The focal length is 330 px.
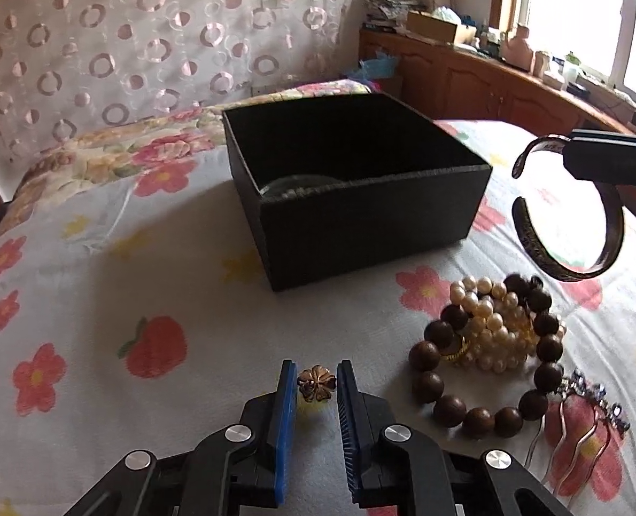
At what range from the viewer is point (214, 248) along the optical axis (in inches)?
7.45

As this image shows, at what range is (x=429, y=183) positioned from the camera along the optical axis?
0.490 ft

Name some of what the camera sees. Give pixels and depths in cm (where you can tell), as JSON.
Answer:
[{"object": "small gold flower charm", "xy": [317, 382], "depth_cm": 12.1}, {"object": "open black box", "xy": [372, 214], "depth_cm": 15.0}, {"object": "dark wooden bead bracelet", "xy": [431, 356]}, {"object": "silver hair fork", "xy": [598, 392]}, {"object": "bangle", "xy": [548, 257]}, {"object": "pearl bracelet", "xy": [495, 321]}]

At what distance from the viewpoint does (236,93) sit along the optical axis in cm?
181.5

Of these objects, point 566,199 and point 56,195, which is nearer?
point 566,199

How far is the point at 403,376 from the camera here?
134 mm

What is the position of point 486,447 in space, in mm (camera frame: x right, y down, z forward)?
(72, 78, 108)

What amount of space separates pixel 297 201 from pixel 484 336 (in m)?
0.10

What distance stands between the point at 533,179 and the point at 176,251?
12.72 inches

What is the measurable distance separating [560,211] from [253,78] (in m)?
1.98

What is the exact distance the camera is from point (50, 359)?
0.13 m

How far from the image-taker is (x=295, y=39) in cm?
169.5

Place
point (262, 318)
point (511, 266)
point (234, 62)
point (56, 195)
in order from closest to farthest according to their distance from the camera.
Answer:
point (262, 318), point (511, 266), point (56, 195), point (234, 62)

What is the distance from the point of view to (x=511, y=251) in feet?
0.64

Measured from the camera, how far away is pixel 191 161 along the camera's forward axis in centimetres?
26.7

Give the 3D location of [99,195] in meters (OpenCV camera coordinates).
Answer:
(-0.191, -0.060, 0.240)

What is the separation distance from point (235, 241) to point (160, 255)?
0.157ft
